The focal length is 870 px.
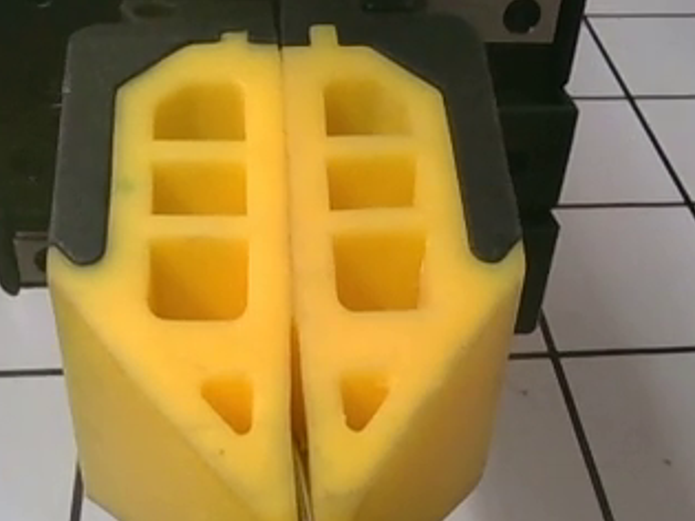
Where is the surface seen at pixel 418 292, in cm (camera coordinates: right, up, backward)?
(0.8, -0.4, -9.7)

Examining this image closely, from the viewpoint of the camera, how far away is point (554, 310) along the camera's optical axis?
1.338 ft

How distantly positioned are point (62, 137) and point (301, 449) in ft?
0.149

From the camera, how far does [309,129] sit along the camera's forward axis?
102mm

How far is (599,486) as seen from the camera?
13.32 inches

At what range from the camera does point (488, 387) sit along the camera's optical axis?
0.095 m

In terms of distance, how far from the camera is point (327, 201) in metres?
0.096

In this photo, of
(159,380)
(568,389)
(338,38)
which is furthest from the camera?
(568,389)

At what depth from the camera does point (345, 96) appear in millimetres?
108

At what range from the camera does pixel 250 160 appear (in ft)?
0.323

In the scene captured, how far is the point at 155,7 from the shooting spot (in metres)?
0.122

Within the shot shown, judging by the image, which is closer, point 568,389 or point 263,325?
point 263,325

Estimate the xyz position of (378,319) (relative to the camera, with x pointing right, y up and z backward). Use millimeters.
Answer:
(3, -6, -88)

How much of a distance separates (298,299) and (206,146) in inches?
0.90

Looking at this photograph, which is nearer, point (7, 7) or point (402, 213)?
point (402, 213)

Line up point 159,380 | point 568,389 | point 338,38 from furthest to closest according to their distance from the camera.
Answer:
point 568,389 > point 338,38 > point 159,380

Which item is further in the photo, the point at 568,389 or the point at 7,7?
the point at 568,389

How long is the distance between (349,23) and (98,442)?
0.061 m

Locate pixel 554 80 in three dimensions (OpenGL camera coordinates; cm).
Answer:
(3.4, 3.0, -14.8)

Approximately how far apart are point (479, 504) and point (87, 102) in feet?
0.869

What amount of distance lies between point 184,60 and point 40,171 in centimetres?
4.4

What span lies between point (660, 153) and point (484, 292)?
1.473 ft

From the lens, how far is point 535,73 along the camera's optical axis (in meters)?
0.147
